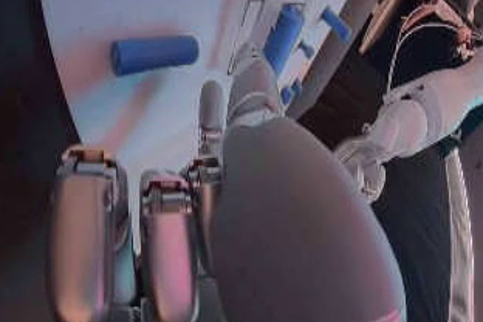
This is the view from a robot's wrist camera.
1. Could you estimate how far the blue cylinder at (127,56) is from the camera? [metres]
0.08
